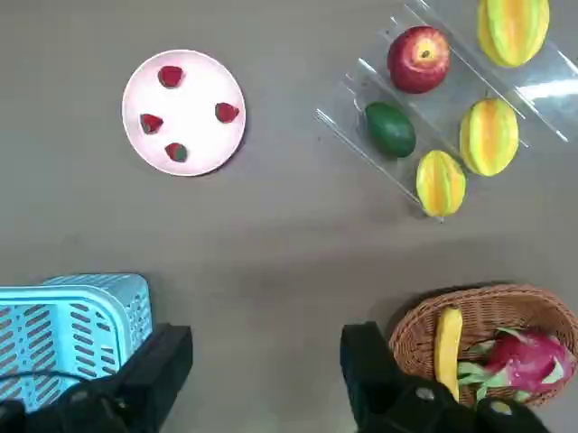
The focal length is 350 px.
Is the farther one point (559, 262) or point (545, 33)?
point (559, 262)

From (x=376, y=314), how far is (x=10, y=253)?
67.0cm

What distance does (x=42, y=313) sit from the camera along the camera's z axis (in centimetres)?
59.5

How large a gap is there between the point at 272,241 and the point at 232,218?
81mm

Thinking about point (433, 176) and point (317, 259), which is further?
point (317, 259)

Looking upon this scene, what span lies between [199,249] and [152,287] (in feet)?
0.372

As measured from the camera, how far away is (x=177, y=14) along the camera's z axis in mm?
555

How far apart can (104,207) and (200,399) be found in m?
0.407

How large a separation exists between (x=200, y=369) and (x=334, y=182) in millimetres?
434

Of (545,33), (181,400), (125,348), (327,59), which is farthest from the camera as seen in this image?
(181,400)

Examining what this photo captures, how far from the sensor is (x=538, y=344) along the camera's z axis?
0.582 m

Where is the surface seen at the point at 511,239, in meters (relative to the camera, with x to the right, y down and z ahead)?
(0.402, 0.035, 0.634)

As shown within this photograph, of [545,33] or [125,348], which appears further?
[125,348]

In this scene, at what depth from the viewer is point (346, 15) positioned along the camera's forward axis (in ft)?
1.844

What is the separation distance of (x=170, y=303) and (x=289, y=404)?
305 millimetres

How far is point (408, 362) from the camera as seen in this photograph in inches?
25.51

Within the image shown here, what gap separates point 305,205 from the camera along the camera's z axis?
0.614 meters

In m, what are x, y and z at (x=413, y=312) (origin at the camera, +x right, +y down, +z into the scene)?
(0.206, 0.157, 0.591)

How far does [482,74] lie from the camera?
1.913 ft

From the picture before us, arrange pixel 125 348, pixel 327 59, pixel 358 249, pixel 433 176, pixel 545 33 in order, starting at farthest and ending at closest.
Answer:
1. pixel 358 249
2. pixel 327 59
3. pixel 433 176
4. pixel 125 348
5. pixel 545 33

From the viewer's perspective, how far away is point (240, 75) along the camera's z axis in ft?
1.883

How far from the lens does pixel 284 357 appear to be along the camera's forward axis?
2.177ft

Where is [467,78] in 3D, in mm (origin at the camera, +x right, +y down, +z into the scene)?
(296, -238, 583)
